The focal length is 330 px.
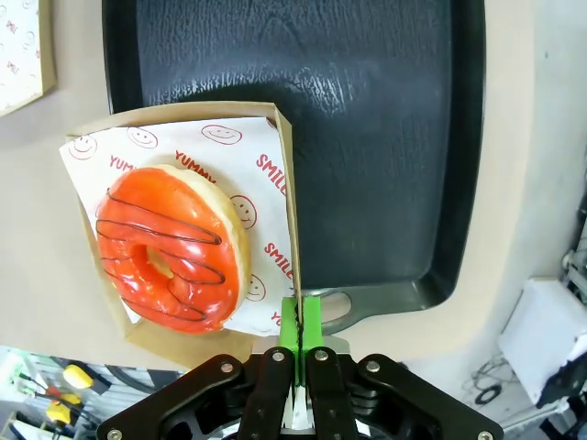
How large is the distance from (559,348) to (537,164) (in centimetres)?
87.8

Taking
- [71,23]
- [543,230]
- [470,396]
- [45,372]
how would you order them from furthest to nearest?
[470,396]
[543,230]
[45,372]
[71,23]

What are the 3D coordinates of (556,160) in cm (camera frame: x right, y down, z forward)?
(117.4, -29.9, 114.2)

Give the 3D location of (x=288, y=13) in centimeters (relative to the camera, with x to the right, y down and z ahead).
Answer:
(-0.4, -15.8, 21.1)

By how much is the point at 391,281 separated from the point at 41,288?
406 mm

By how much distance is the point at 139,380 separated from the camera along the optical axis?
1.947ft

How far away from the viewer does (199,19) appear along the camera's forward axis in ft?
0.686

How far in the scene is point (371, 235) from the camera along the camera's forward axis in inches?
11.60

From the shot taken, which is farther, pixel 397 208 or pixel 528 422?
pixel 528 422

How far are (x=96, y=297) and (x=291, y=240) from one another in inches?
11.52

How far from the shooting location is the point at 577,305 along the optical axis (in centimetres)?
121.5

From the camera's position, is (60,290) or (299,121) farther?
(60,290)

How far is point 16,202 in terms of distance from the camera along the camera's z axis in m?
0.270

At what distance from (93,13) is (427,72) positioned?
284 mm

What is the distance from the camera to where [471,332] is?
37.0 centimetres

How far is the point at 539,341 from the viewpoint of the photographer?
129.6cm

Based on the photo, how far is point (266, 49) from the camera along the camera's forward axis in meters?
0.222

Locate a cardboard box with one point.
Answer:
[171, 117]
